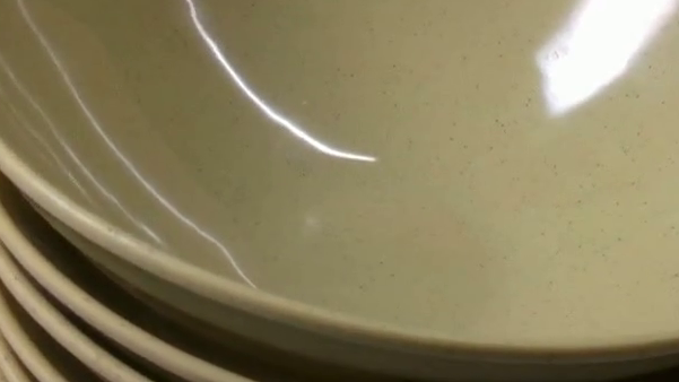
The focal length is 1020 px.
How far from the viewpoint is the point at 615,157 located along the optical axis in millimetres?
295

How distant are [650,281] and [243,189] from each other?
0.121 m

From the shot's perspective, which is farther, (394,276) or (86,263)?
(394,276)

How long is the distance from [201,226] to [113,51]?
0.055m

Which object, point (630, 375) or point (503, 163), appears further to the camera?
point (503, 163)

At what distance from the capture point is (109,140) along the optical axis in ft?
0.910

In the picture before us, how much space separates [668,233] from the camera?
0.269m

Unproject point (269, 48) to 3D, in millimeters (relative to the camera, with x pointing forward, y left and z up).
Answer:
(320, 22, 45)

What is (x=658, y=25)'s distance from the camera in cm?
29.5

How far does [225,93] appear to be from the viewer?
313 millimetres

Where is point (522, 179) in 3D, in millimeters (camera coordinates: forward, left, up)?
(311, -56, 4)

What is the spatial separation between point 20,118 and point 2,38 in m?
0.020

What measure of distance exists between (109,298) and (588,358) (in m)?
0.083

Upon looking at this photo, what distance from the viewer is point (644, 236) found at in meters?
0.275

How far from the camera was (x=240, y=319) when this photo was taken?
166mm

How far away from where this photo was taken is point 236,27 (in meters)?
0.315

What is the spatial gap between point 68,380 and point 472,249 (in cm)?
14.1

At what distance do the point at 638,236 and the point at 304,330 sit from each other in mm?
143

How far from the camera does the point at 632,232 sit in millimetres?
278

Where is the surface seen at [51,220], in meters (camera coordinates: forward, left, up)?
(0.180, 0.049, -0.005)

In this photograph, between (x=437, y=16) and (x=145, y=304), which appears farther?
(x=437, y=16)
